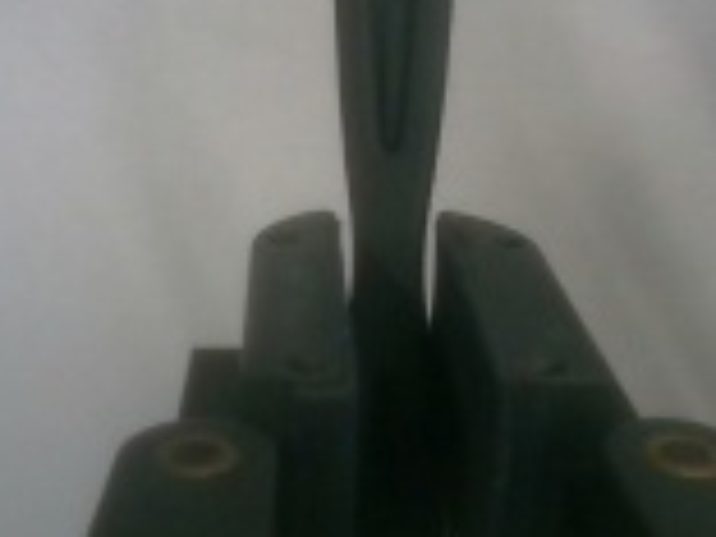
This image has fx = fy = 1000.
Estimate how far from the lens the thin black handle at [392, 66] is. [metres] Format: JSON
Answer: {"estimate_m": 0.092}
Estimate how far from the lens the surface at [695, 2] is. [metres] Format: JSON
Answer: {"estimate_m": 0.203}
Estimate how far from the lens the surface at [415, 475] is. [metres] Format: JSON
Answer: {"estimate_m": 0.092}
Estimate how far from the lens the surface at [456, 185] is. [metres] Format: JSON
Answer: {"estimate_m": 0.192}
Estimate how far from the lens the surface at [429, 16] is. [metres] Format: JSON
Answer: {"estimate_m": 0.092}
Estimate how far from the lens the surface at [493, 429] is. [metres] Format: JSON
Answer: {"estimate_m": 0.076}
